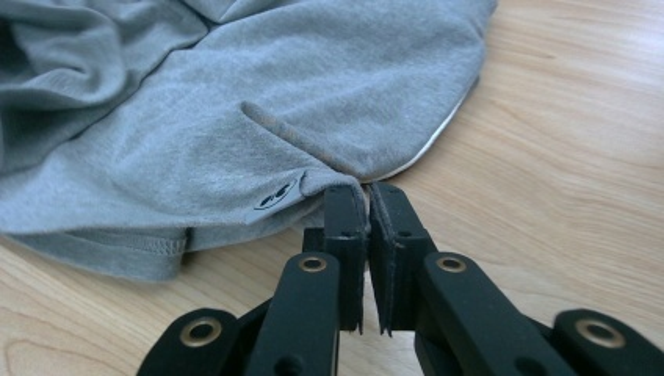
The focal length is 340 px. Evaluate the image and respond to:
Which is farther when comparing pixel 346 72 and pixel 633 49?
pixel 633 49

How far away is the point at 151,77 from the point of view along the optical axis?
0.712 ft

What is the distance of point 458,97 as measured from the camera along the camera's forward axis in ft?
0.59

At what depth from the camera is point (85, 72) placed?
208 millimetres

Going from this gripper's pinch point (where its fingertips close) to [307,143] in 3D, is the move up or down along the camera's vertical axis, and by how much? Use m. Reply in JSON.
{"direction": "up", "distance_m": 0.027}

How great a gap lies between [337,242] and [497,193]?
121 millimetres

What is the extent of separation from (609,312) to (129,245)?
0.663ft

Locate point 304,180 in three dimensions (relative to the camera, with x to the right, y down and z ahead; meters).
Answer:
(-0.010, -0.003, 0.131)

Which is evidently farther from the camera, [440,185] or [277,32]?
[277,32]

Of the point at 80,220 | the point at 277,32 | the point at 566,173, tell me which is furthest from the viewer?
the point at 277,32

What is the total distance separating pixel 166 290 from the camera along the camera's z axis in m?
0.15

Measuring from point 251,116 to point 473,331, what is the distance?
0.458 ft

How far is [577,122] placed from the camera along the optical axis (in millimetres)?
189

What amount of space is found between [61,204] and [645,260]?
269 millimetres

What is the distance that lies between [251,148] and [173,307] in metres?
0.08

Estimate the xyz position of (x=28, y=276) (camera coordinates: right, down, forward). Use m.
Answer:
(-0.140, 0.041, 0.157)

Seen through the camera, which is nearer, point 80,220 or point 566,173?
point 80,220

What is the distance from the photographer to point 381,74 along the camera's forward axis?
0.19 metres

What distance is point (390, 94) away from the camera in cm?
17.9

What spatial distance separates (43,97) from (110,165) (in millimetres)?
60

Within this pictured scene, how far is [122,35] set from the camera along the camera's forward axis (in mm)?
231

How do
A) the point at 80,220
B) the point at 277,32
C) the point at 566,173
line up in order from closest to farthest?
the point at 80,220 → the point at 566,173 → the point at 277,32

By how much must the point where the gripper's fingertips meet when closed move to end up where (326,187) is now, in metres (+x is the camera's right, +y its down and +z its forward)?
(-0.010, -0.007, 0.006)

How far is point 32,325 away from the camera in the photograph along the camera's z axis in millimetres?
146

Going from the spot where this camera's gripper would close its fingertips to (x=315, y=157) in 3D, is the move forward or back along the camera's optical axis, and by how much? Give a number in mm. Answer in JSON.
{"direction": "forward", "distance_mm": 48}

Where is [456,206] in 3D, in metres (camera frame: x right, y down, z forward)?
(0.061, 0.009, 0.165)

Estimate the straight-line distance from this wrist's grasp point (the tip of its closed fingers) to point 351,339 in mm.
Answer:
57
